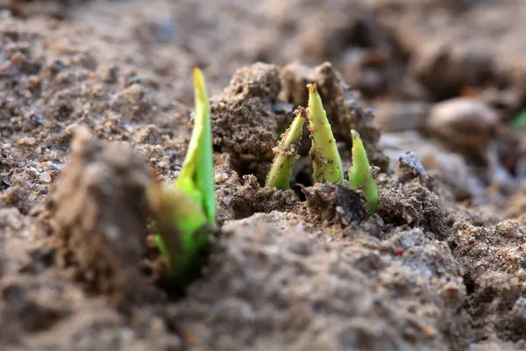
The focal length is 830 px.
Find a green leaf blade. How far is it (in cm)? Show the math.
Pixel: (323, 141)
Opposite edges: (310, 84), (330, 182)
Size in pixels = √((330 − 310)² + (182 − 84)²) = 100 px
Physical size ≈ 2.1 cm
Depth = focal length × physical size ÷ size in pixels = 830 × 2.1 ÷ 100 = 17.4 cm
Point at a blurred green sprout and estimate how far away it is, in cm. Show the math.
Pixel: (188, 198)
Opposite edges: (178, 284), (201, 72)
Size in pixels = √((201 − 178)² + (284 − 72)²) = 213 px
Physical size ≈ 4.0 cm
Depth = focal length × physical size ÷ size in pixels = 830 × 4.0 ÷ 213 = 15.6 cm
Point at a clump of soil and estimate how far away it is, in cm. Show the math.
Pixel: (103, 216)
Opposite edges: (83, 128), (113, 300)
Size in pixels = √((113 − 83)² + (300 − 128)²) = 175 px
Physical size ≈ 3.1 cm
Depth = focal length × physical size ÷ size in pixels = 830 × 3.1 ÷ 175 = 14.7 cm
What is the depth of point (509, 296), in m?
0.17
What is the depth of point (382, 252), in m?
0.17
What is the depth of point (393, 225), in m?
0.18
